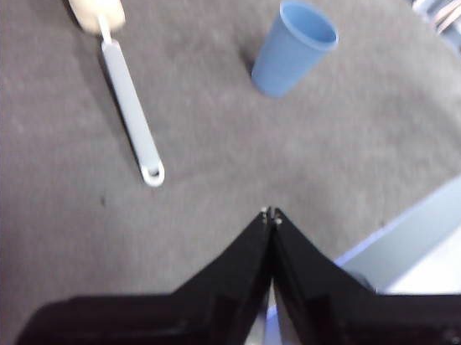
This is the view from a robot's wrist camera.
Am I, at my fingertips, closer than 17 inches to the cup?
yes
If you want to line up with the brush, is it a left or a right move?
left
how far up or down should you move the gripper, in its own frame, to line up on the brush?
up: 0.6 inches
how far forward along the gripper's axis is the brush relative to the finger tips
11.2 inches
